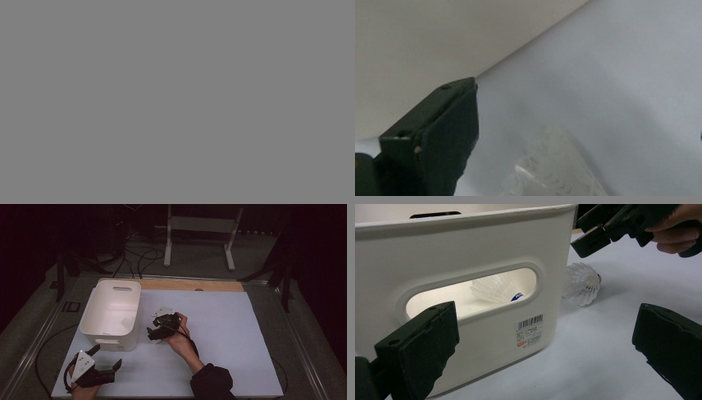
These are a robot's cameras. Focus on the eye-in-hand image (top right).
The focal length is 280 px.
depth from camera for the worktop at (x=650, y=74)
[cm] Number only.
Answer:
20.6
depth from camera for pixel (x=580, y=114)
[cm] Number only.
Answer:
19.2
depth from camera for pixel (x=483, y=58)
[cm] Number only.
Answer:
17.9
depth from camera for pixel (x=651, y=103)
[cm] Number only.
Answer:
19.5
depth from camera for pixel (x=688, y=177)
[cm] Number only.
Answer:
17.3
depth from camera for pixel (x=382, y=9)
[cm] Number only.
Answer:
10.6
